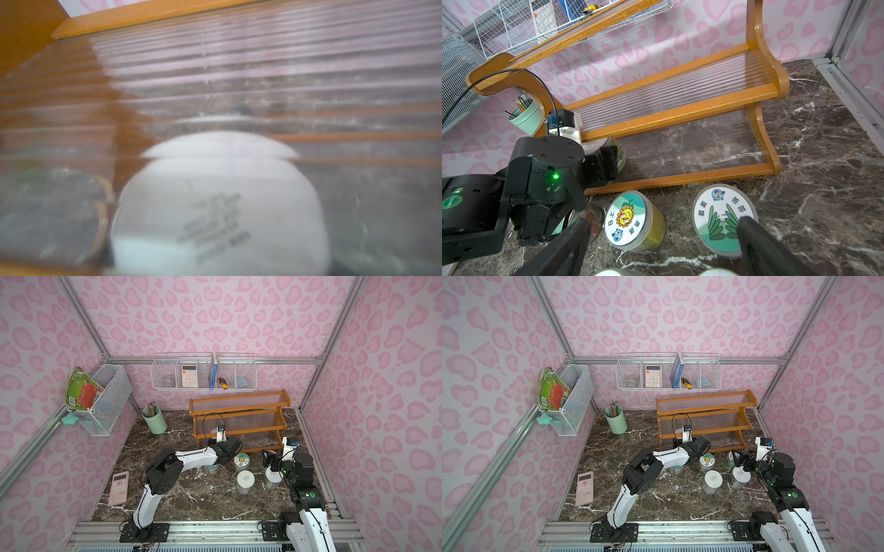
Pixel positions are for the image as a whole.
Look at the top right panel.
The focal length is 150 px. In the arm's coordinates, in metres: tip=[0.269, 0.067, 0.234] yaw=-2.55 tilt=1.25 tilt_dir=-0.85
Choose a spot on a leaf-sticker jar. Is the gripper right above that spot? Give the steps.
Leaf-sticker jar: at (721, 215)
Going straight down, the gripper lands at: (709, 270)
Error right in the picture ≈ 0.037 m
Error up in the picture ≈ 0.048 m
Picture right, in the arm's axes = (cos(yaw), sin(yaw)) = (cos(-2.55), sin(-2.55)) = (-0.830, -0.558)
Picture up, in the arm's axes = (-sin(yaw), cos(yaw)) = (0.558, -0.830)
Move = error right × picture right + error up × picture up = 0.037 × (-0.830, -0.558) + 0.048 × (0.558, -0.830) = (-0.004, -0.060) m
New position = tip + move = (0.269, 0.067) + (-0.004, -0.060) = (0.265, 0.007) m
Length of the move = √((-0.004)² + (-0.060)²) = 0.060 m
Lined up (within 0.02 m)? 0.060 ≥ 0.02, so no
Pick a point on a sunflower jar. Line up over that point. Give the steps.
Sunflower jar: at (625, 220)
Going straight down, the gripper lands at: (709, 270)
Error right in the picture ≈ -0.114 m
Error up in the picture ≈ 0.055 m
Picture right, in the arm's axes = (cos(yaw), sin(yaw)) = (cos(-2.55), sin(-2.55)) = (-0.830, -0.558)
Picture up, in the arm's axes = (-sin(yaw), cos(yaw)) = (0.558, -0.830)
Move = error right × picture right + error up × picture up = -0.114 × (-0.830, -0.558) + 0.055 × (0.558, -0.830) = (0.125, 0.018) m
New position = tip + move = (0.269, 0.067) + (0.125, 0.018) = (0.394, 0.085) m
Length of the move = √(0.125² + 0.018²) = 0.126 m
Lined up already (within 0.02 m)? 0.126 ≥ 0.02, so no
